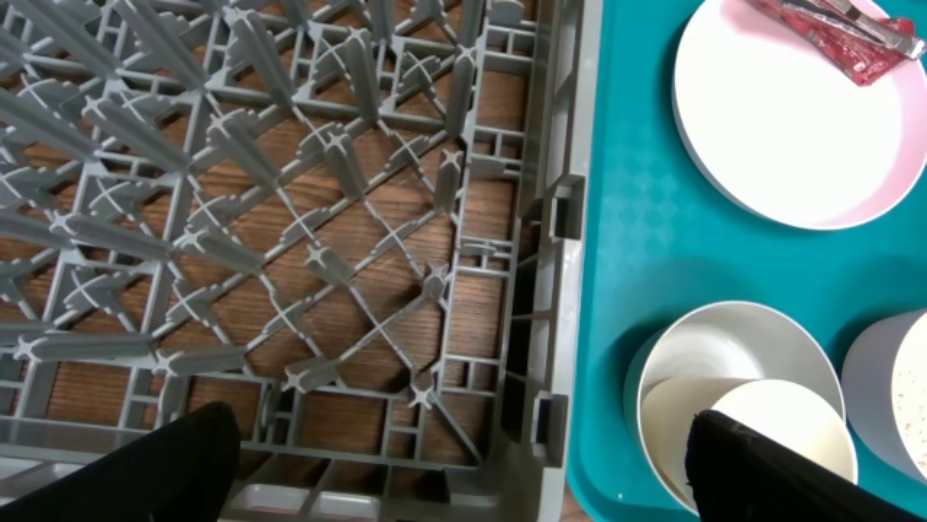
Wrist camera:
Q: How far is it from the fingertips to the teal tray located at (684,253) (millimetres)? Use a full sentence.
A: From the fingertips, the distance to the teal tray located at (684,253) comes to 266 millimetres.
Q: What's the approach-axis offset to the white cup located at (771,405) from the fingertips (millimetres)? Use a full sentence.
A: In the pointing direction, the distance still to close between the jaws and the white cup located at (771,405) is 90 millimetres.
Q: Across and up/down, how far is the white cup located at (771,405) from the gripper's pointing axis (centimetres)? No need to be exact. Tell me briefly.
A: Move 14 centimetres right and 8 centimetres down.
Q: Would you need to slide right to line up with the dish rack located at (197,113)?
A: no
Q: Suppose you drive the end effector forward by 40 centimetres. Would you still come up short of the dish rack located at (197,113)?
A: no
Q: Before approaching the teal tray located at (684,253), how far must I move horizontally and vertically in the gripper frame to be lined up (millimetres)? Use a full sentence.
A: It's 146 millimetres right and 60 millimetres down in the gripper's frame.
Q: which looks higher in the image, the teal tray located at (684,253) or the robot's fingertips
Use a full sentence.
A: The teal tray located at (684,253) is higher in the image.
